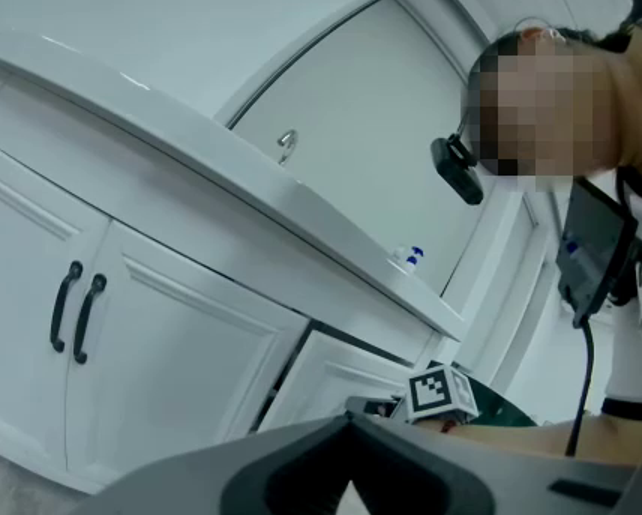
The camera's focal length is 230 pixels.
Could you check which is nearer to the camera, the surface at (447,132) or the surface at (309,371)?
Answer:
The surface at (309,371).
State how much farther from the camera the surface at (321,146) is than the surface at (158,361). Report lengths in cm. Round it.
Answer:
74 cm.
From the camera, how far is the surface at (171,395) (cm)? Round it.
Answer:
26 cm.
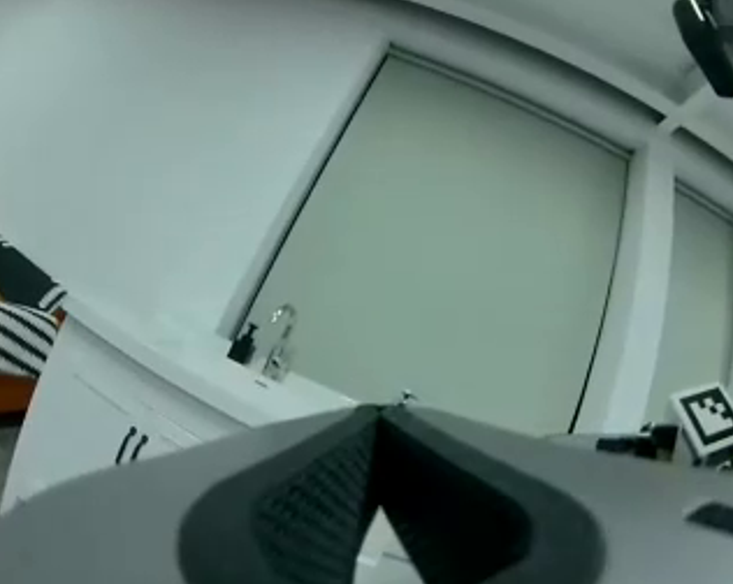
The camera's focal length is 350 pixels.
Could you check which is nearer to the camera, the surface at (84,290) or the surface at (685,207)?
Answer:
The surface at (84,290).
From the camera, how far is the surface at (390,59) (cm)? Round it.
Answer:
169 cm.
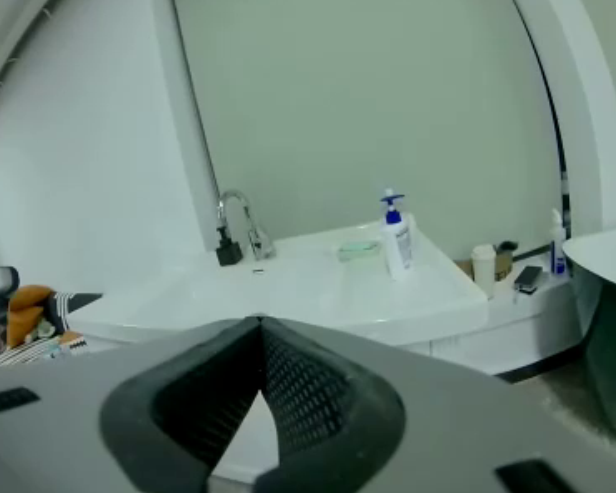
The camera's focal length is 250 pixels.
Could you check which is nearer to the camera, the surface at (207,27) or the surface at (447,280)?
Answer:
The surface at (447,280).
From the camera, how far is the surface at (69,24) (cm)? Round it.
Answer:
73 cm.
